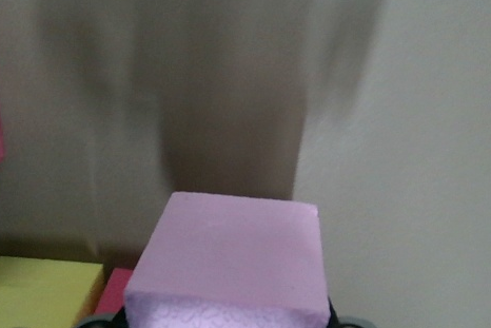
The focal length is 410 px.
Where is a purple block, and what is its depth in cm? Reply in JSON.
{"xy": [227, 301], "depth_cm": 11.5}
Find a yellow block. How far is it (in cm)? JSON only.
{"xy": [41, 295], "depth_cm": 21.7}
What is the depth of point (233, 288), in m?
0.120
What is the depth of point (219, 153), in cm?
20.8
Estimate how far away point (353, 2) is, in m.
0.175
